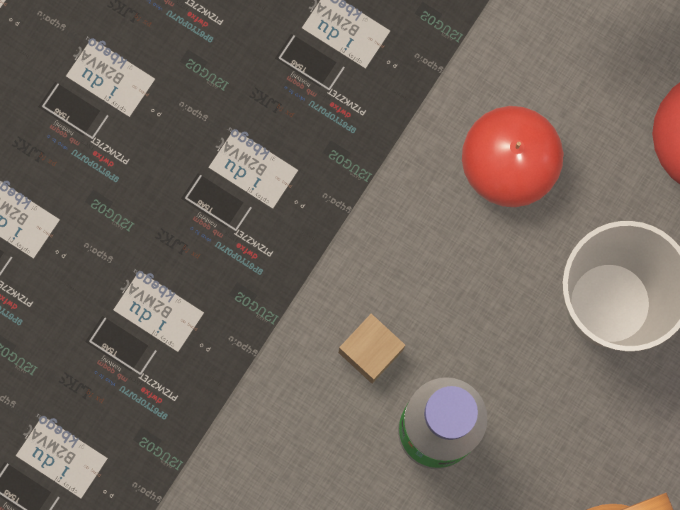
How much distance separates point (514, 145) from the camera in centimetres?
139.5

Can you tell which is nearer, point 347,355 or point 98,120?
point 347,355

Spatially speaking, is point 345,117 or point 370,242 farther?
point 345,117

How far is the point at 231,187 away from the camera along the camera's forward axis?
7.168 ft

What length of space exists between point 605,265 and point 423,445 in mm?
198

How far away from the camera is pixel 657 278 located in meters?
1.412

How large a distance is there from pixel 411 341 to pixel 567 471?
0.421ft

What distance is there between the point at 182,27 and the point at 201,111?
0.087 metres

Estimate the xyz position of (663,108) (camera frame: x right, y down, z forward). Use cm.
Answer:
(20.3, -9.2, 141.1)

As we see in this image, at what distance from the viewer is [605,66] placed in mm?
1465

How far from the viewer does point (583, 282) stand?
143.8cm

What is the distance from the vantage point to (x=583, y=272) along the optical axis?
4.699 feet

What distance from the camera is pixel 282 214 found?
218.2 cm

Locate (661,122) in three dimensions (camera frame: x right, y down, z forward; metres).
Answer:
(0.201, -0.083, 1.409)

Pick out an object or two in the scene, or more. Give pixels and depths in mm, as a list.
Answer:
- cube [371,348]: 1403 mm

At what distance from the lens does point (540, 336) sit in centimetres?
143.6

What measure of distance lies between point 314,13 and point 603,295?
843 mm

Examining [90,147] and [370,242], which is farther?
[90,147]
